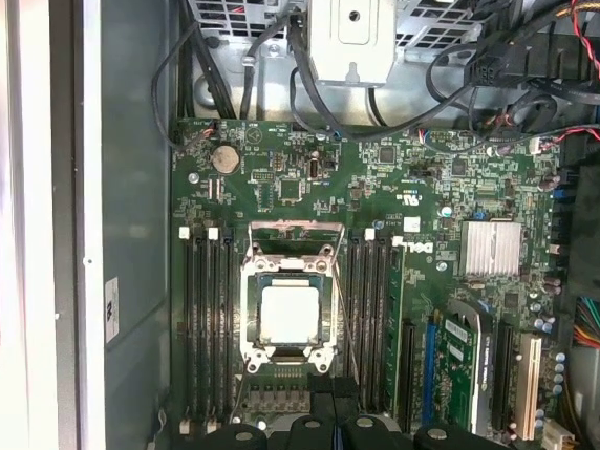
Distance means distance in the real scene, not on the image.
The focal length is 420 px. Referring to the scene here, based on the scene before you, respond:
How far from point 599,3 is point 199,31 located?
255 mm

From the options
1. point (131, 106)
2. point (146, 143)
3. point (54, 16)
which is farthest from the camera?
point (146, 143)

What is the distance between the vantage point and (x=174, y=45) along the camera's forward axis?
28.7 centimetres

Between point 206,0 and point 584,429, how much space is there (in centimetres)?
43.0

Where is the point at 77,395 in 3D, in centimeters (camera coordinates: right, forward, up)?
(-9.2, 17.1, -7.1)

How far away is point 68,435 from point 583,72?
33.6 centimetres

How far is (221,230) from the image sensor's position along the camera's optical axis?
12.33 inches

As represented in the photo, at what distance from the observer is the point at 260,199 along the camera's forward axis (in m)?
0.320

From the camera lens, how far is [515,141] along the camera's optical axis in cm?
32.6

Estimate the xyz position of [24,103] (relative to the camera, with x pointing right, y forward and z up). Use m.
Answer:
(-0.215, 0.328, 0.095)

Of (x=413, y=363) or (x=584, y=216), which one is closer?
(x=584, y=216)

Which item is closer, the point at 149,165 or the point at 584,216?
the point at 149,165

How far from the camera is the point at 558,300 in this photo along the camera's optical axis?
1.085 feet

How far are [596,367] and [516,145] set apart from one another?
0.187m

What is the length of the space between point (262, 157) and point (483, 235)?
18.3 cm

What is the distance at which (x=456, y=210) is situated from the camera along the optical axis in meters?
0.330

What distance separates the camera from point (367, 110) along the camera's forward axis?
0.331 m

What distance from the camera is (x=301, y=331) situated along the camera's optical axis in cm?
32.1

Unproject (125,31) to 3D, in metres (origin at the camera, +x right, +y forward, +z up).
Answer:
(-0.086, 0.206, 0.095)

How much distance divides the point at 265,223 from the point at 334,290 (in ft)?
0.245

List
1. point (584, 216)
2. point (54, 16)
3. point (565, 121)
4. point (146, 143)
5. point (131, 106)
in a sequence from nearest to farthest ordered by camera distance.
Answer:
point (54, 16) < point (131, 106) < point (146, 143) < point (584, 216) < point (565, 121)

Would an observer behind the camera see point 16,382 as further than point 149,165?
Yes

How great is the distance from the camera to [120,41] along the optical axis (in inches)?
7.77
